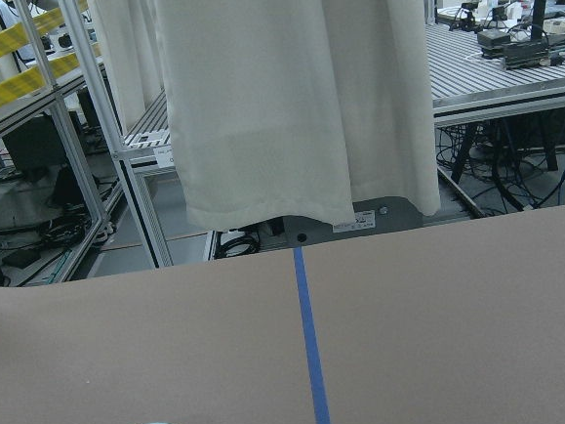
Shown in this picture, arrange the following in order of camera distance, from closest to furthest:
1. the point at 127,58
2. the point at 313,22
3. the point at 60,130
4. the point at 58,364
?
the point at 58,364, the point at 313,22, the point at 127,58, the point at 60,130

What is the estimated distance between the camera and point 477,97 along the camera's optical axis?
3.512ft

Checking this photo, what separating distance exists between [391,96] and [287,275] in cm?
67.7

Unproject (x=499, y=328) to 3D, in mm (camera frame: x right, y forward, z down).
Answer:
(181, 377, 97)

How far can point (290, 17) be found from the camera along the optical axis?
3.027 ft

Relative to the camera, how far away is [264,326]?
42.5cm

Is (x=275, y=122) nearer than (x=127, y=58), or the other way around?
(x=275, y=122)

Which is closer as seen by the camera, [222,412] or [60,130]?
[222,412]

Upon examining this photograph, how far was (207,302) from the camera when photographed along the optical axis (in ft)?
1.544

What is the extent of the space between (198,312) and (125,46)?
103.9 cm

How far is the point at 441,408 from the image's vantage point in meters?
0.320

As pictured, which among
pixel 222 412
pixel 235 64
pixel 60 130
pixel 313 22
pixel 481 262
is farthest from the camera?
pixel 60 130

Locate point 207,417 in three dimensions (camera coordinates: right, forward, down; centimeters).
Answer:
(-5.7, 34.4, 15.6)

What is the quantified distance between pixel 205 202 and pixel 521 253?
2.597ft

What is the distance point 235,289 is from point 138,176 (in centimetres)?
72.1

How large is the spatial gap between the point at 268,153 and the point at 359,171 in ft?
0.752

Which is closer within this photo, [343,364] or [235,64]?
[343,364]

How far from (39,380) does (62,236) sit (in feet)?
6.923

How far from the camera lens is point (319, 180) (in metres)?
1.087

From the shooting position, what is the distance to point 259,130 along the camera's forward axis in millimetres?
1067

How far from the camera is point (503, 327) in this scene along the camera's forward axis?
0.378 meters

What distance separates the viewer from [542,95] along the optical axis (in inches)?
42.02

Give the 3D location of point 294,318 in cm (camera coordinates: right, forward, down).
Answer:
(1.1, 42.8, 10.1)
